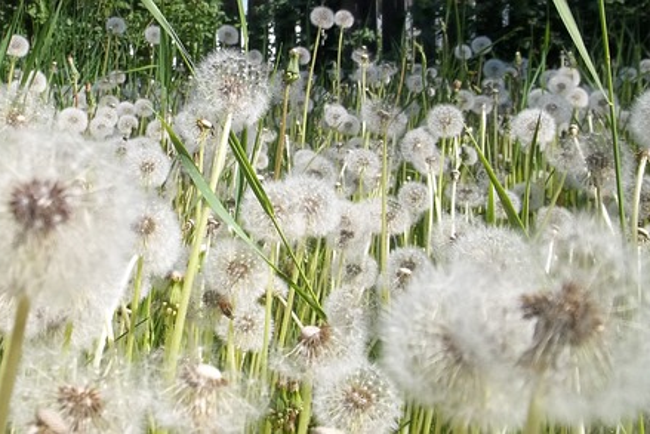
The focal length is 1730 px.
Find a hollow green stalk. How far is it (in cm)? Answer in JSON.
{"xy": [197, 252], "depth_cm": 78.5}
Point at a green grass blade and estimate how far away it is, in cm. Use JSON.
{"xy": [233, 221], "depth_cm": 75.1}
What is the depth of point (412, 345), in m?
0.65
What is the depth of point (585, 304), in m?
0.60
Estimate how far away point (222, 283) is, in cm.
94.4
